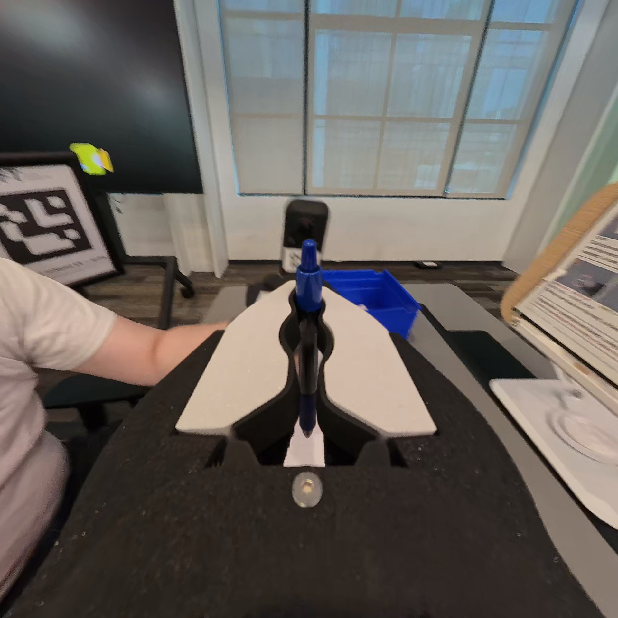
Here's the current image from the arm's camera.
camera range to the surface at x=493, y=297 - 244.0 cm
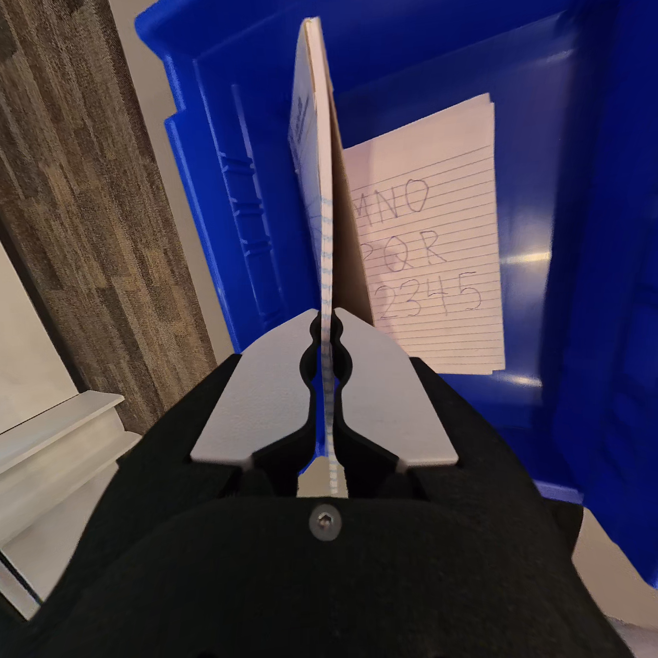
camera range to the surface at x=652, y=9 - 11.4 cm
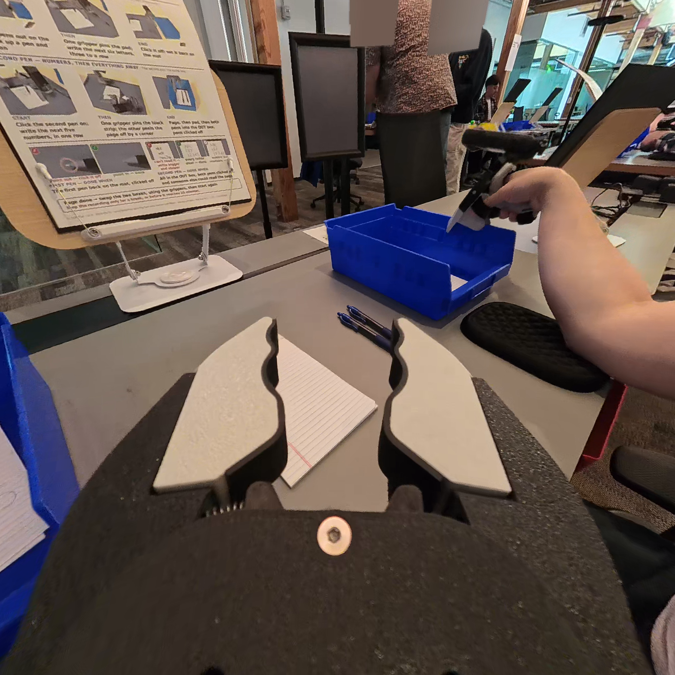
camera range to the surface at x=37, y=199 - 36.9 cm
